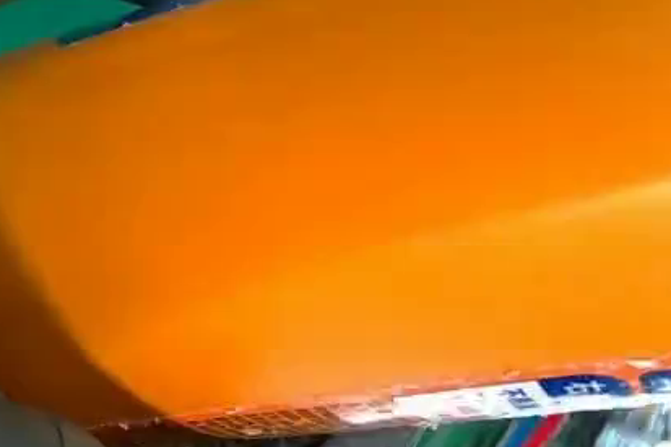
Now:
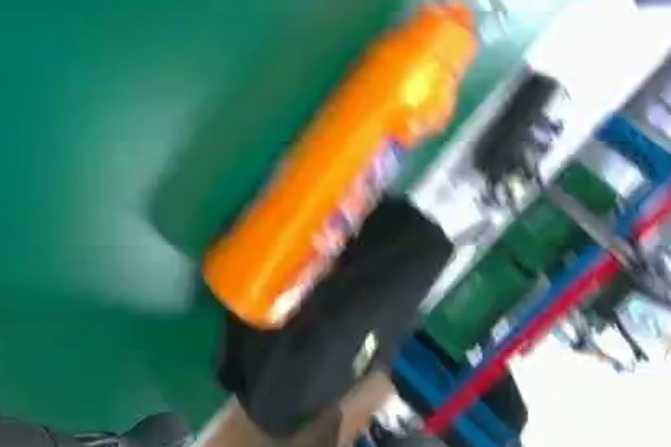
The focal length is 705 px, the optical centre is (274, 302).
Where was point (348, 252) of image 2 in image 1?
hidden
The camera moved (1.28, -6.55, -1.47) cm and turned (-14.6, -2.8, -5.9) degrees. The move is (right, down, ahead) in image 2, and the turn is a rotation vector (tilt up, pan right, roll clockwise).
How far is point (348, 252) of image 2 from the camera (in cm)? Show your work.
In image 1: hidden, so can't triangulate
Estimated depth ~ 65.5 cm
